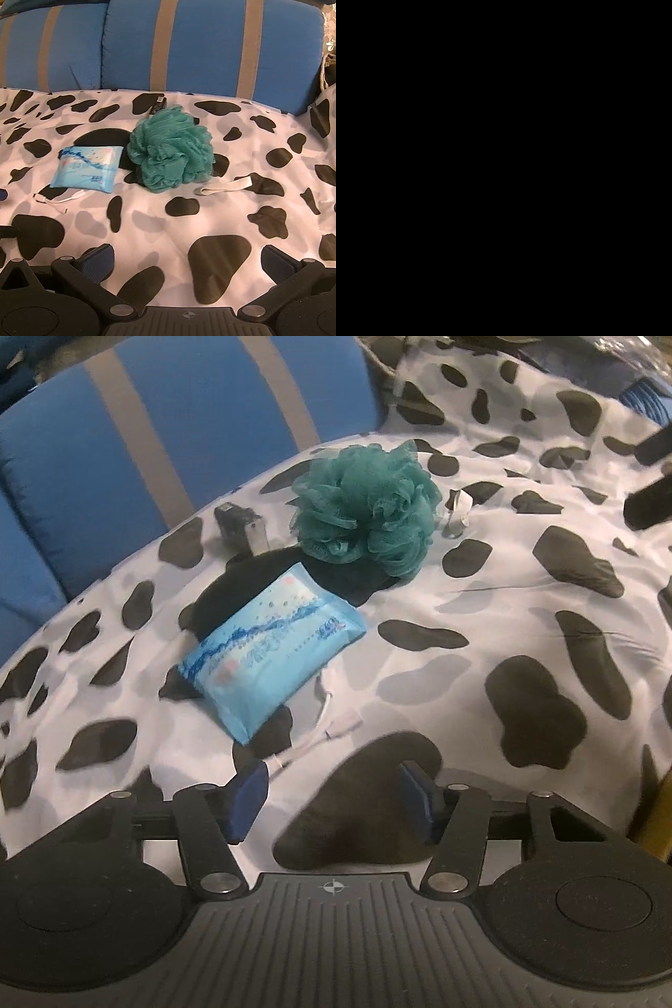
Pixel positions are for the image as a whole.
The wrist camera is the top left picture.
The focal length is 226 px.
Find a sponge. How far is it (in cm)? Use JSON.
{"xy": [171, 151], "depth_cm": 29.2}
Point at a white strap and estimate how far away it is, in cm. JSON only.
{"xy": [224, 187], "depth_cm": 33.9}
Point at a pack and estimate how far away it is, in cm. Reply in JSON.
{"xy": [86, 170], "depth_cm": 33.7}
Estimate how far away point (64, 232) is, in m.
0.280
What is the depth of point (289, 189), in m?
0.349
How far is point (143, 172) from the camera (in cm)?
32.0
